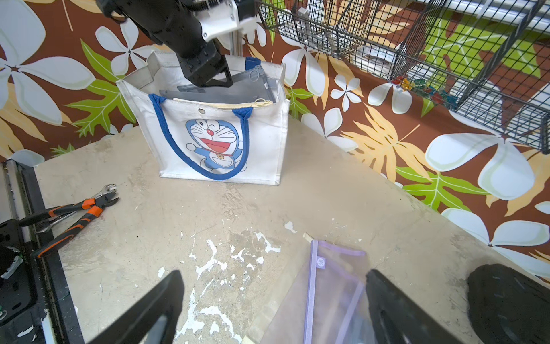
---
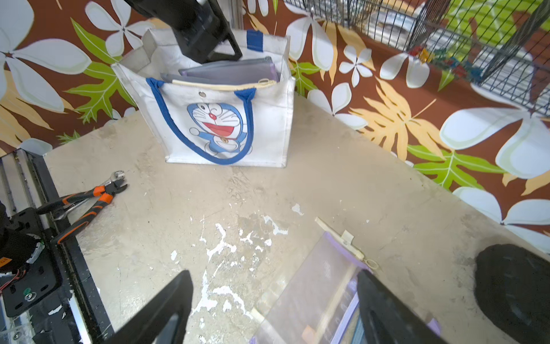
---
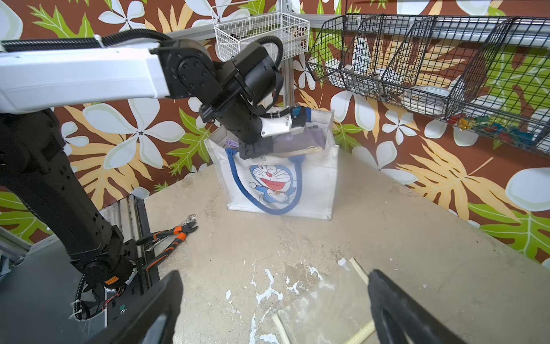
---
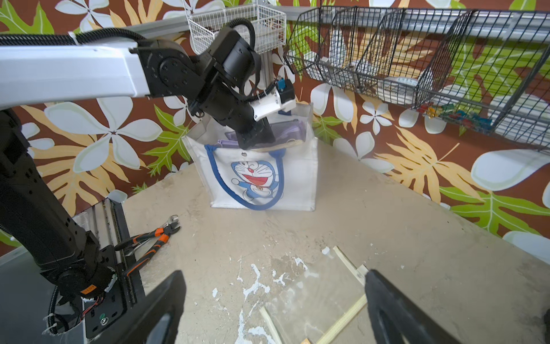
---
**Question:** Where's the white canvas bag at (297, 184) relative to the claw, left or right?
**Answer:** Right

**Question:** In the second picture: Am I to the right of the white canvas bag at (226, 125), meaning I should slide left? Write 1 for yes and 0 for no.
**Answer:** 1

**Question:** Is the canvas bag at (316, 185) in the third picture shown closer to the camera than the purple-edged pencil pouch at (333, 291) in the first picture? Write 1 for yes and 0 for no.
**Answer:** 0

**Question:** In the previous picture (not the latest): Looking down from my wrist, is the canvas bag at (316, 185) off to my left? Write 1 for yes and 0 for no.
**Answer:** 0

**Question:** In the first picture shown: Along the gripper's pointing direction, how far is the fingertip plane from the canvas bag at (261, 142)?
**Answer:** 0.344 m

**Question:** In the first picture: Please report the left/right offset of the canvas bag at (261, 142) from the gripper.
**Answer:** Left 0.031 m

